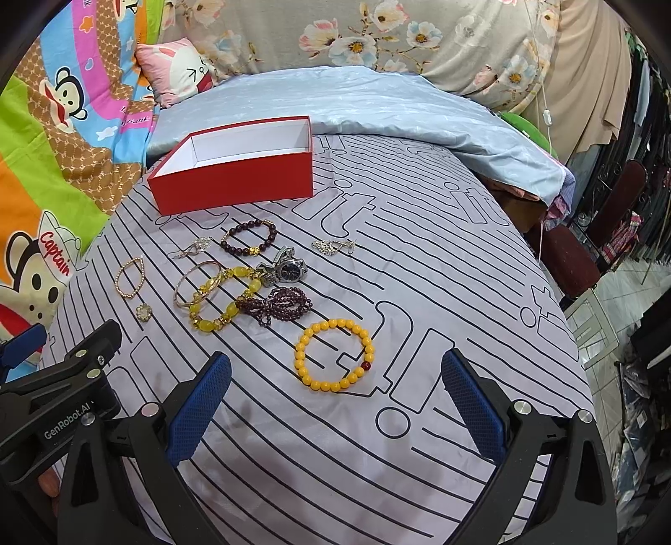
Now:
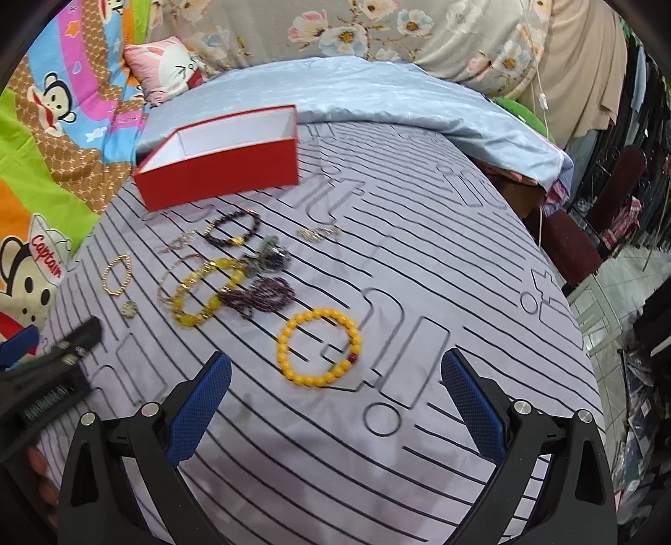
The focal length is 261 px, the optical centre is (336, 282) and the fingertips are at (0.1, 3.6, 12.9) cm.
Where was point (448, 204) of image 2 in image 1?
[455, 221]
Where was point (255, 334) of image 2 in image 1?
[273, 341]
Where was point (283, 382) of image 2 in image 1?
[301, 387]
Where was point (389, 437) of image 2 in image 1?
[399, 439]
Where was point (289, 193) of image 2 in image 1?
[303, 205]
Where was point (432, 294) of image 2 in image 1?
[439, 308]
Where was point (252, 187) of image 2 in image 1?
[266, 197]
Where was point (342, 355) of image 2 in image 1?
[356, 363]
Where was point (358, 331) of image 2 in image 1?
[370, 340]
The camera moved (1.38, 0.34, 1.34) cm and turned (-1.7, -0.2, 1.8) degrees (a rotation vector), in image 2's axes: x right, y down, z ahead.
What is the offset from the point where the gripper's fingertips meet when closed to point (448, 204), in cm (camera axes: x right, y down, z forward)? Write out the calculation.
In image 1: (455, 221)
Lens distortion: too large to triangulate
Depth by eye ≈ 29.4 cm
Right of the camera ≈ 14.0 cm
Down from the camera ≈ -9.7 cm
Offset = (right, down, depth) − fingertips = (14.0, -9.7, 29.4) − (0.1, 3.6, 12.9) = (13.9, -13.3, 16.5) cm
If I closed now, would that point be between the fingertips? no
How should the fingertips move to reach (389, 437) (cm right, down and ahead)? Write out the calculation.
In image 1: (399, 439)
Lens distortion: too large to triangulate
Depth by eye ≈ 14.9 cm
Right of the camera ≈ 3.5 cm
Down from the camera ≈ 10.3 cm
Offset = (right, down, depth) − fingertips = (3.5, 10.3, 14.9) − (0.1, 3.6, 12.9) = (3.4, 6.7, 2.0) cm
If I closed now, would that point be between the fingertips? no
